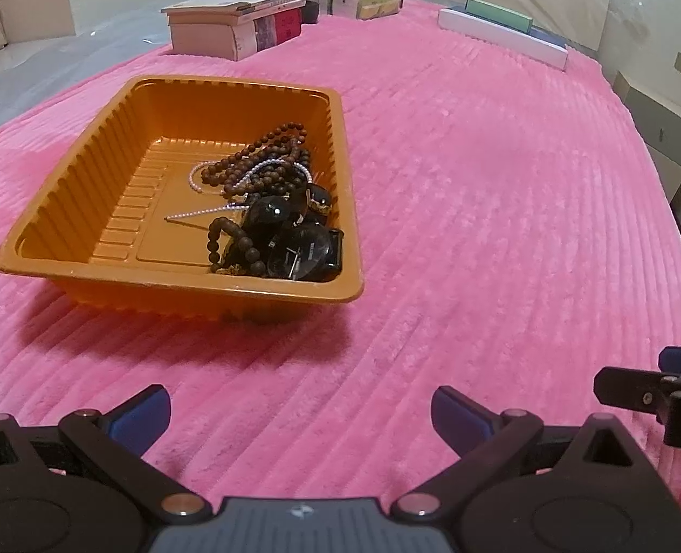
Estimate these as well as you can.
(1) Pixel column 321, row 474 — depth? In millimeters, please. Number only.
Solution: 186
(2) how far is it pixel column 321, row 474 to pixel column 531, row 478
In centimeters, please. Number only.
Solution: 14.6
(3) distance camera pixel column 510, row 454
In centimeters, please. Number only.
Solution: 7.3
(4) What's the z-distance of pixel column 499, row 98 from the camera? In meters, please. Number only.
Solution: 0.578
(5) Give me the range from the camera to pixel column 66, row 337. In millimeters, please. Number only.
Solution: 211
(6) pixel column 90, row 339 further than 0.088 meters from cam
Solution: yes
